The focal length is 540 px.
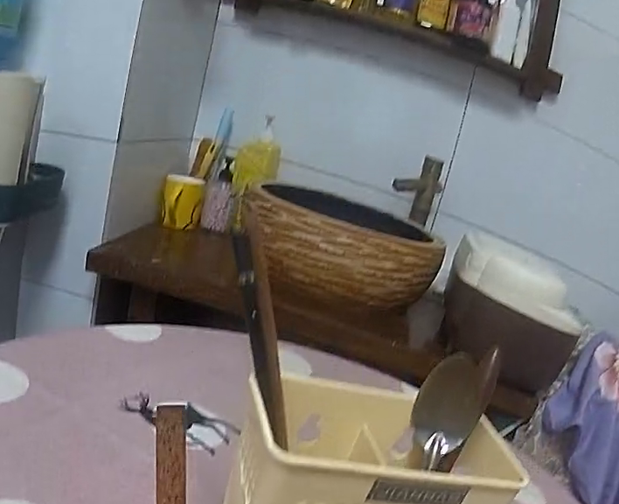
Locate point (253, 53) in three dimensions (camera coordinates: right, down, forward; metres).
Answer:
(-0.107, -0.477, 1.222)

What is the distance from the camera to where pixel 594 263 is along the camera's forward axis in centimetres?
123.4

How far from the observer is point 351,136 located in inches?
48.79

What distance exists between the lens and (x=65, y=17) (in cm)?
83.4

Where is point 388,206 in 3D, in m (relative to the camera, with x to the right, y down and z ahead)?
(0.188, -0.113, 1.264)

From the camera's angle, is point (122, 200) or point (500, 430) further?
point (122, 200)

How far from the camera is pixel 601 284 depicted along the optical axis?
124.0 cm

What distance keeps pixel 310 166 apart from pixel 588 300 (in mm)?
769

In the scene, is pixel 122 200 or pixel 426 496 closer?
pixel 426 496

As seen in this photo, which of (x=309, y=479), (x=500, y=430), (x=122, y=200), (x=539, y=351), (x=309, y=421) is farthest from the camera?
(x=122, y=200)

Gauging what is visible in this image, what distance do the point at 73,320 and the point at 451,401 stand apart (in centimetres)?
86.5

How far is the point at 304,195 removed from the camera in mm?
1152

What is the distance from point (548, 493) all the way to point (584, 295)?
0.847 meters

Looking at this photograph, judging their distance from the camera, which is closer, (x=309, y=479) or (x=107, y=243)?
(x=309, y=479)

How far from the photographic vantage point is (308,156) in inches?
49.47

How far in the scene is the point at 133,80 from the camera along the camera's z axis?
873mm

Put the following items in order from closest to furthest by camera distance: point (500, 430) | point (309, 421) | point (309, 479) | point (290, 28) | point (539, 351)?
point (309, 479) < point (309, 421) < point (539, 351) < point (500, 430) < point (290, 28)

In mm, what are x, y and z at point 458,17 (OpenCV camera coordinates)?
(341, -515, 1054)

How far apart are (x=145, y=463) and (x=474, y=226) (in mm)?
1041

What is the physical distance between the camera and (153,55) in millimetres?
925

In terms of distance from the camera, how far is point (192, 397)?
19.90 inches

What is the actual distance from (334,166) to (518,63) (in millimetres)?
511

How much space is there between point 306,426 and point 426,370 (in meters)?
0.597
